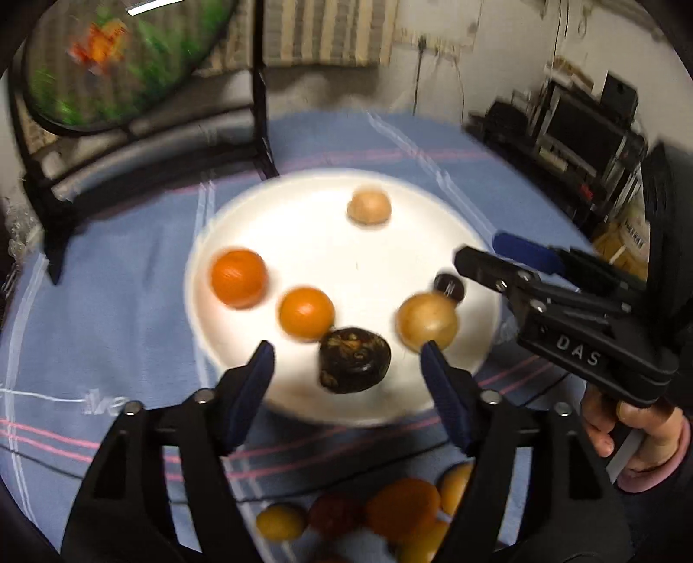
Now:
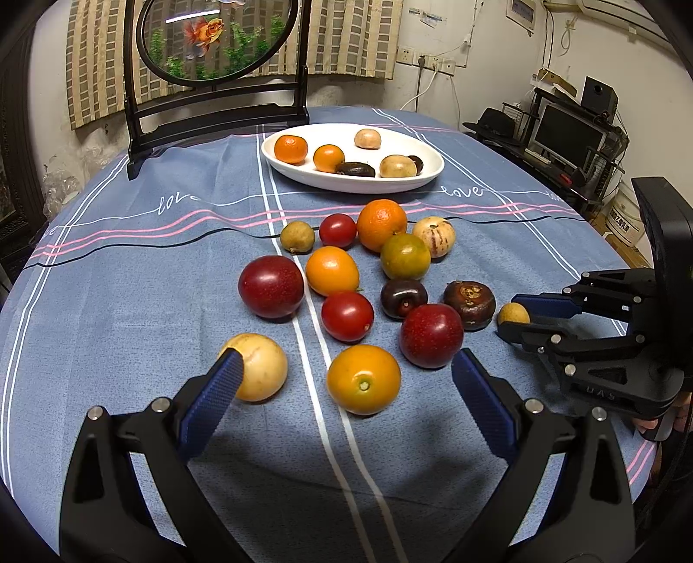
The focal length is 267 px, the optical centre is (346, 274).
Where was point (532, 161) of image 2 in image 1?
[549, 167]
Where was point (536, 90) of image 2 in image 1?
[551, 82]
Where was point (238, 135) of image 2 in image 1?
[176, 193]
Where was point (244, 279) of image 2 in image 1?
out of view
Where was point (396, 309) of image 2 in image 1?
out of view
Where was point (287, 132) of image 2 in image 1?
[237, 208]
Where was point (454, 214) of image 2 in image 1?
hidden
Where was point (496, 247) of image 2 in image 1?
hidden
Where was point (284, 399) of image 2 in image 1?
out of view
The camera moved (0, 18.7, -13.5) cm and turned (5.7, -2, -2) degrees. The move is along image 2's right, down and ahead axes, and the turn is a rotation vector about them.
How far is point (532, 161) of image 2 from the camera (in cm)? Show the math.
In image 1: (549, 167)
Lens distortion: too large to triangulate
Depth by eye ≈ 87.9 cm
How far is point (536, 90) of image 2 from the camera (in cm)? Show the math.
In image 1: (551, 82)
Lens distortion: too large to triangulate
Depth by eye ≈ 95.2 cm
